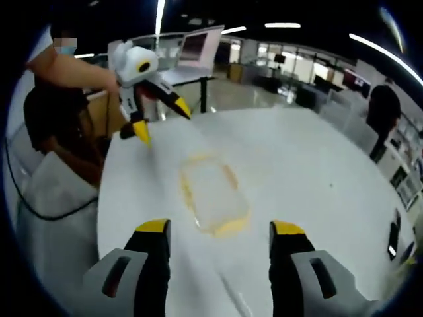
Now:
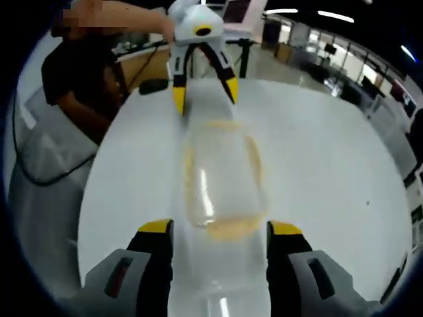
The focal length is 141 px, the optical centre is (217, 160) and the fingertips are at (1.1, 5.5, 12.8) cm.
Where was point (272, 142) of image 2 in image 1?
[241, 163]
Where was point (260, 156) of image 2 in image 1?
[235, 175]
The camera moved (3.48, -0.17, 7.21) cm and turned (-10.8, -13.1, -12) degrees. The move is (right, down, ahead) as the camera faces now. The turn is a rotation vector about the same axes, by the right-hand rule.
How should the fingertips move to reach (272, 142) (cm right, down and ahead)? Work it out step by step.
Match in image 1: (241, 163)
Lens distortion: small
Corrected for the turn = (241, 163) rotated by (10.8, 13.1, 12) degrees = (278, 145)
Disparity in x = 278 - 272 = 6 px, too small to triangulate
Depth ~ 24.7 cm
Right of the camera ~ 10.4 cm
Down from the camera ~ -3.5 cm
From the fingertips = (right, down, depth) - fingertips = (10.4, -3.5, 24.7) - (1.1, 5.5, 12.8) = (9.3, -9.0, 11.9) cm
If I closed now, would that point be between the fingertips? no
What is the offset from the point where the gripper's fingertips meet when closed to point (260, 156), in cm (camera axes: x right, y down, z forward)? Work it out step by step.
Match in image 1: (235, 175)
Lens distortion: small
Corrected for the turn = (235, 175) rotated by (10.8, 13.1, 12) degrees = (268, 156)
Disparity in x = 268 - 260 = 8 px, too small to triangulate
Depth ~ 22.6 cm
Right of the camera ~ 7.1 cm
Down from the camera ~ -0.8 cm
From the fingertips = (right, down, depth) - fingertips = (7.1, -0.8, 22.6) - (1.1, 5.5, 12.8) = (6.0, -6.3, 9.8) cm
If I closed now, would that point be between the fingertips? no
